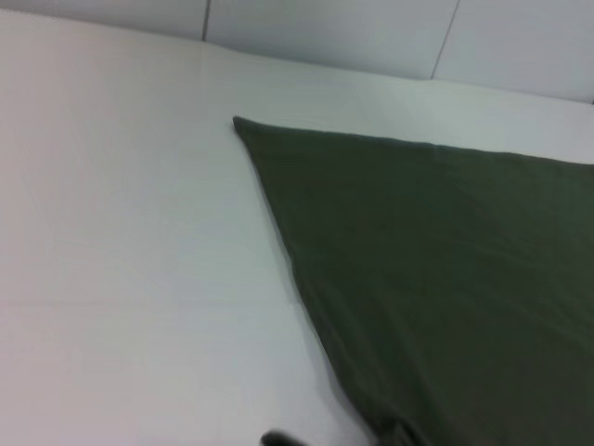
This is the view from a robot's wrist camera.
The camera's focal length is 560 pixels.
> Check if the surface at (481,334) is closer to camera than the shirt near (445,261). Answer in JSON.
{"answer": true}
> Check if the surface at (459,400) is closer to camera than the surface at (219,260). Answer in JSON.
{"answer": true}
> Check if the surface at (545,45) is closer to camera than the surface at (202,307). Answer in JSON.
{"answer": false}
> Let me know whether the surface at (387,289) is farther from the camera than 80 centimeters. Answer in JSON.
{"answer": false}
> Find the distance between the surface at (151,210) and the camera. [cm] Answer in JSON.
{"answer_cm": 43.0}
